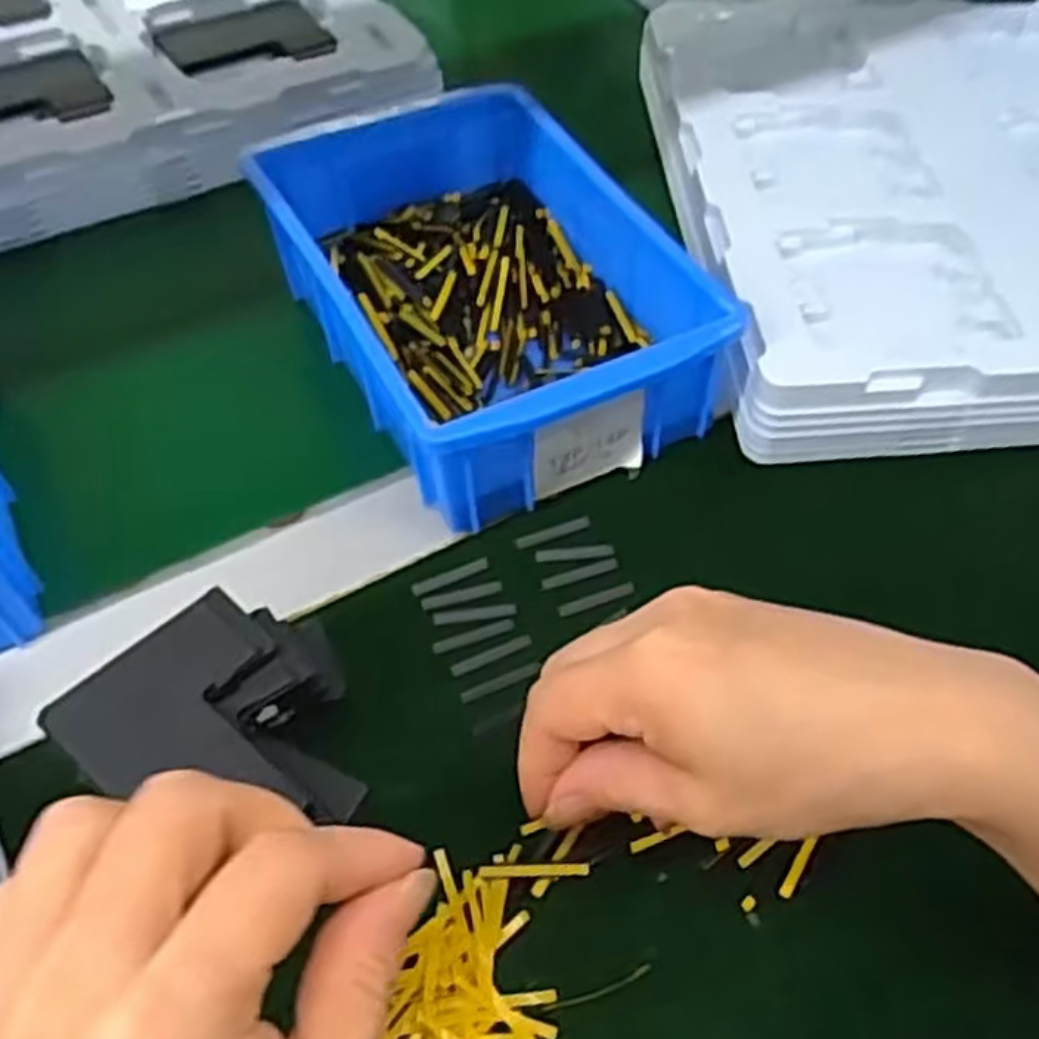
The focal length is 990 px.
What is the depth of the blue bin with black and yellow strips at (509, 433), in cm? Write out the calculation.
Opposite edges: (395, 110), (617, 469)
Actual size ≈ 18.0 cm
Apparent size = sqrt((617 - 395)^2 + (469 - 110)^2) = 422 px
Distance = focal length * actual size / apparent size = 990 * 18.0 / 422 = 42.2 cm
